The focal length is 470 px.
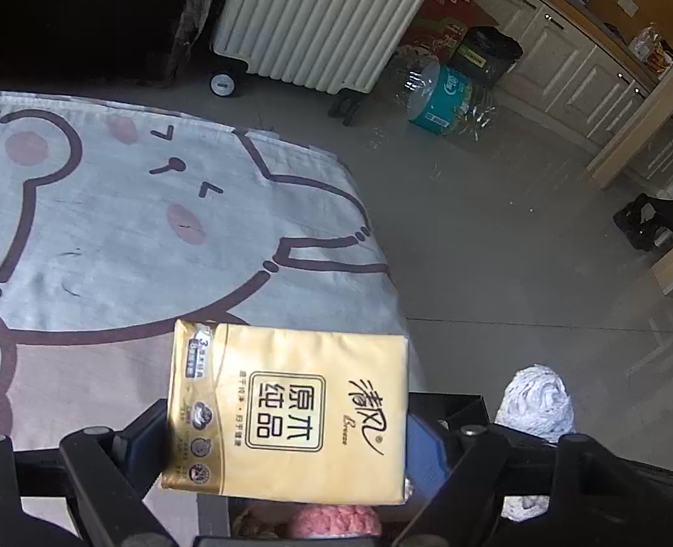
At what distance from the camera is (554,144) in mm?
1754

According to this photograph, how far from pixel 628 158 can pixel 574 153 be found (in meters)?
0.263

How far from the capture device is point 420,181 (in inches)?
38.93

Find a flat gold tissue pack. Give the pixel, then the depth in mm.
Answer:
(290, 416), 127 mm

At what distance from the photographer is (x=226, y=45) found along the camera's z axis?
2.627ft

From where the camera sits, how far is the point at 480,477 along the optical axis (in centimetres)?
8.1

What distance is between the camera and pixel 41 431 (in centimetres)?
23.6

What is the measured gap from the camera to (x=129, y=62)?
70.6 cm

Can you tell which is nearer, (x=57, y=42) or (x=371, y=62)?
(x=57, y=42)

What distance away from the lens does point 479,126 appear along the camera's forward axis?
112.9cm

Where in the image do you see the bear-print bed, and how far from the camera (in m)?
(66,230), 0.332 m

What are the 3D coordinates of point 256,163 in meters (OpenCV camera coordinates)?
(-0.084, -0.117, 0.485)

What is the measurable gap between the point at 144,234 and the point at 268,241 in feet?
0.369

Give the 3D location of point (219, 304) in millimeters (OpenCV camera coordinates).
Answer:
(-91, 24, 359)

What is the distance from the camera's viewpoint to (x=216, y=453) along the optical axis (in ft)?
0.396

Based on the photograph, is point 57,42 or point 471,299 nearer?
point 57,42

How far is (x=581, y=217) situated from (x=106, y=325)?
147.2cm

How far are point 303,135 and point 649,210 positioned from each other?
144.5cm

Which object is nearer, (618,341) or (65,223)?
(65,223)
